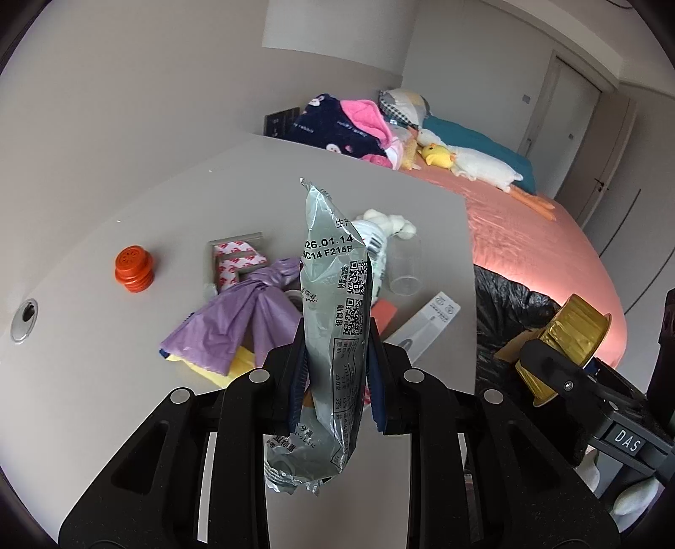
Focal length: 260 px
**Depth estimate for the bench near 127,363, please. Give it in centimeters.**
Depth: 15 centimeters.

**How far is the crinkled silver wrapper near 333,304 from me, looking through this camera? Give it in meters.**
I'd estimate 0.10 meters.

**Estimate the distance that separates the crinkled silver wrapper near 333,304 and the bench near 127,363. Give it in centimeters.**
19 centimeters or so.

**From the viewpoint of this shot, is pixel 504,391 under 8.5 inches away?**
No.

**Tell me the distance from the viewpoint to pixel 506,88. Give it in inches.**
Roughly 74 inches from the viewpoint.

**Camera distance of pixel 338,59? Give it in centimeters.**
Somewhere near 73 centimeters.

